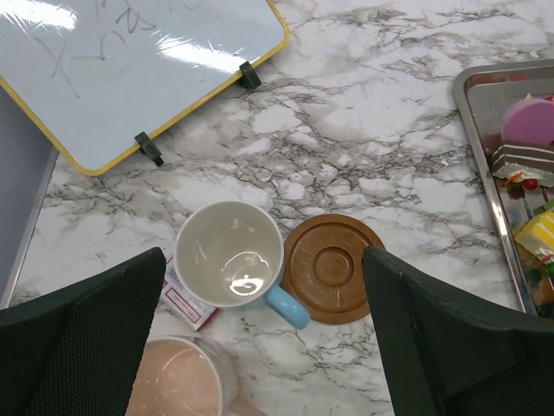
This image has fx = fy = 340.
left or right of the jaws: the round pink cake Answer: Right.
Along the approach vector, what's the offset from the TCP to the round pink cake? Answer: 21.2 cm.
